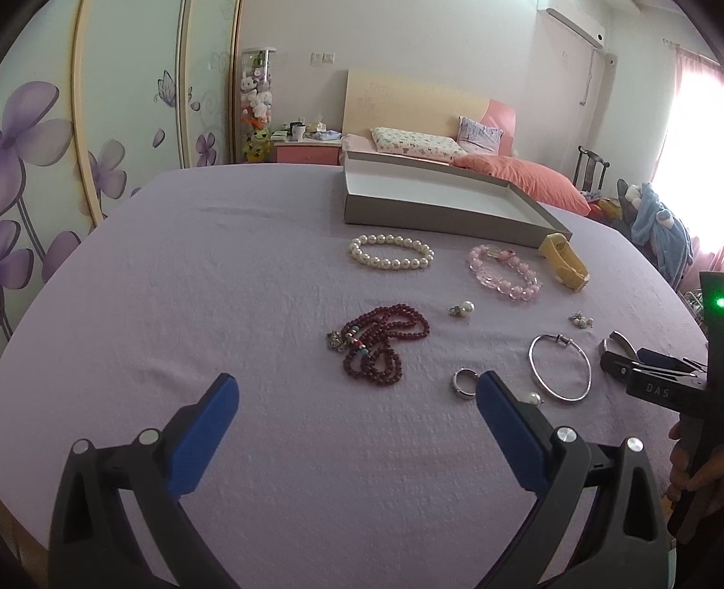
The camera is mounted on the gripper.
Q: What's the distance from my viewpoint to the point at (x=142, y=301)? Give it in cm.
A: 18.6 cm
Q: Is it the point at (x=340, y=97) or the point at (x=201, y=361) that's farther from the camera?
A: The point at (x=340, y=97)
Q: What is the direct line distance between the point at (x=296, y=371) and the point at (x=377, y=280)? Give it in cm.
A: 10.8 cm
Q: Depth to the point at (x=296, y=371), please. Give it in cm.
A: 16.6 cm
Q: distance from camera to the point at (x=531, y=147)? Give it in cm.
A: 215.5 cm
